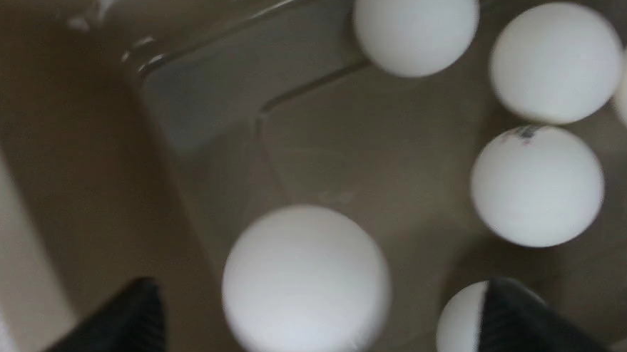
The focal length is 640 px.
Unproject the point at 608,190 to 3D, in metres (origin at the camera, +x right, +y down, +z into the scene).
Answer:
(0.107, 0.005, 0.236)

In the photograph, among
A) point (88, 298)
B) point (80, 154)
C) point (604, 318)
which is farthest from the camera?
point (604, 318)

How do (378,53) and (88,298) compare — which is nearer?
(88,298)

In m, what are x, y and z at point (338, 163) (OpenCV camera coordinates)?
(0.009, -0.004, 0.227)

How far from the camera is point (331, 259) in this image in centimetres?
19.0

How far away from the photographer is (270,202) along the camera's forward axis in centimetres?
22.5

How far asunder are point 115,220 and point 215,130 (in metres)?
0.066

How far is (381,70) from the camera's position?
0.756 ft

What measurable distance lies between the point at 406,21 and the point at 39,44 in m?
0.105

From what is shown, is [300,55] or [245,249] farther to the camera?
[300,55]

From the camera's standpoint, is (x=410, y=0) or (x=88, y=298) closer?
(x=88, y=298)

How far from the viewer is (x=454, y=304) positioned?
216 millimetres

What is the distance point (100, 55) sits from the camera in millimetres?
210

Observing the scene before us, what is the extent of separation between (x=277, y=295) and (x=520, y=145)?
0.285 ft

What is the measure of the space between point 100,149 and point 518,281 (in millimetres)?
149

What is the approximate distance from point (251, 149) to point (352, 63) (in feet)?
0.157

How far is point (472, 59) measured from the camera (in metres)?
0.234

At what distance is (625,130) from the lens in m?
0.238

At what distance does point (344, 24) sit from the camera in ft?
0.759

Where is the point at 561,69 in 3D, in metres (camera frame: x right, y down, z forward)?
(0.078, -0.033, 0.202)

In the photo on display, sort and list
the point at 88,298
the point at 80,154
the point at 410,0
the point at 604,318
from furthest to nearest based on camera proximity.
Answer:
1. the point at 604,318
2. the point at 410,0
3. the point at 80,154
4. the point at 88,298

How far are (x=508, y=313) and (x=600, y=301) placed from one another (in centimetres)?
15.1

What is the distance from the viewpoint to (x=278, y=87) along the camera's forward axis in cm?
22.7
